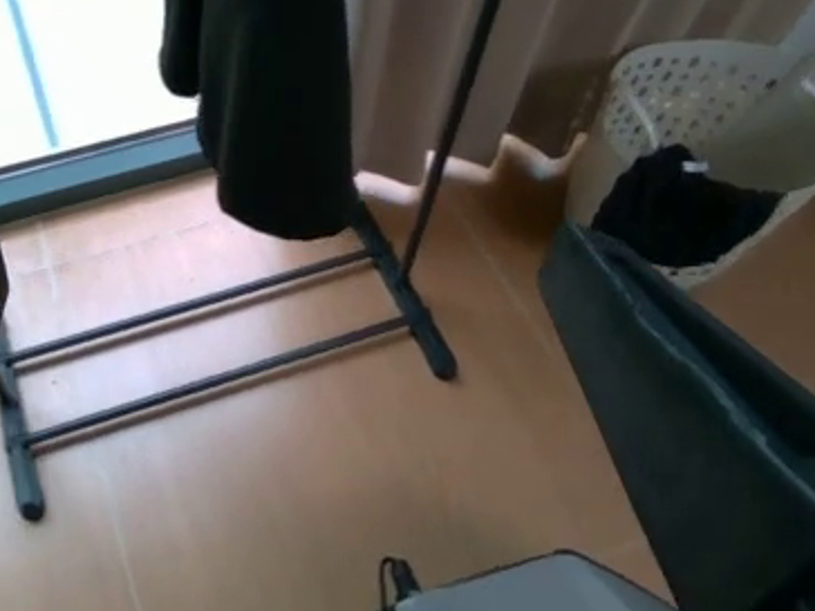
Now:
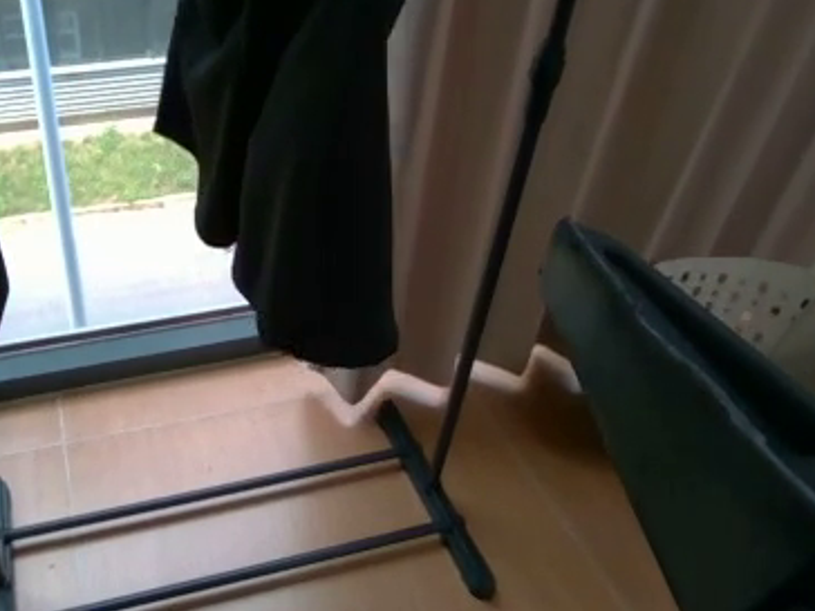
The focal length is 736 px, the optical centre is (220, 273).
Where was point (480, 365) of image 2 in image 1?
[452, 162]
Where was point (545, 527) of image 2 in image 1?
[504, 311]
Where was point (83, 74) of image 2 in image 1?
out of view
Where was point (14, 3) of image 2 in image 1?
out of view
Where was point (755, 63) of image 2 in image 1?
out of view
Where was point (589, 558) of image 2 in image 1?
[542, 337]
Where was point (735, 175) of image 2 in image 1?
out of view
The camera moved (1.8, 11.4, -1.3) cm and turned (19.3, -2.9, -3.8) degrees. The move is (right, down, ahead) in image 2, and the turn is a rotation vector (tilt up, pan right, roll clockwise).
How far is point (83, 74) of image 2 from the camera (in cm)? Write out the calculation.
Same point in image 1: out of view, so can't triangulate
Depth by eye ~ 121.8 cm
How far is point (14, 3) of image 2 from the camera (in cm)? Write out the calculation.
Same point in image 1: out of view, so can't triangulate
Depth by eye ~ 112.1 cm
